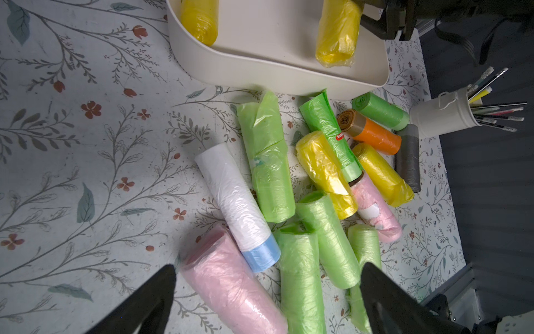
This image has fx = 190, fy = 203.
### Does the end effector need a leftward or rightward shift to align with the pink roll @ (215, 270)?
left

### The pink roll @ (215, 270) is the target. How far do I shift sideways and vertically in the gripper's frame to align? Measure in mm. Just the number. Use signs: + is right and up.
(-51, -84)

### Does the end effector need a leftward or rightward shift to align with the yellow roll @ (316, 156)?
right

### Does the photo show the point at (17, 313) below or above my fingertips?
below

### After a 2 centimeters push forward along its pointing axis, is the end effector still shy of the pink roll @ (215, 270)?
yes

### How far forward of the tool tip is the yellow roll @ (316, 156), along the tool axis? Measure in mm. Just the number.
191

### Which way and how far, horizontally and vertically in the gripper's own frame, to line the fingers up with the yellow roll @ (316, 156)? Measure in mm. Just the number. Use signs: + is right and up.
(73, -23)

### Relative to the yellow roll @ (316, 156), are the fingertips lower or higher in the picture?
lower

